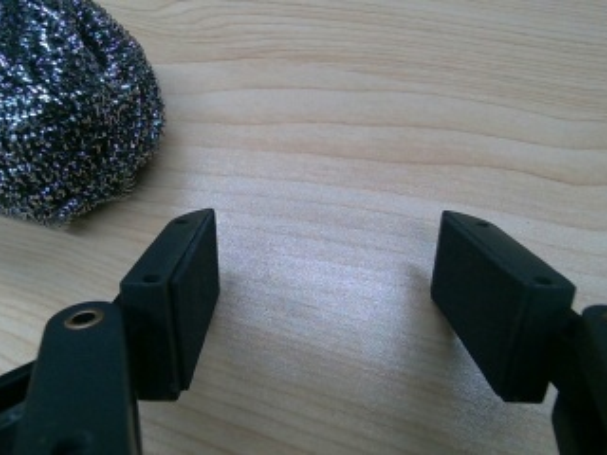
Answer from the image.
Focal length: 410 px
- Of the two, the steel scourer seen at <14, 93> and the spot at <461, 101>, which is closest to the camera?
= steel scourer seen at <14, 93>
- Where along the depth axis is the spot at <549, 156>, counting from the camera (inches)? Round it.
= 5
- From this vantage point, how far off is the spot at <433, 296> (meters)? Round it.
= 0.11
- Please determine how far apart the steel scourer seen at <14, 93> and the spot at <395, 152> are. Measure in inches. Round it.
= 4
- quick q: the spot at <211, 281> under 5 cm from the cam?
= No
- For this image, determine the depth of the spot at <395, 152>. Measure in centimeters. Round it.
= 13
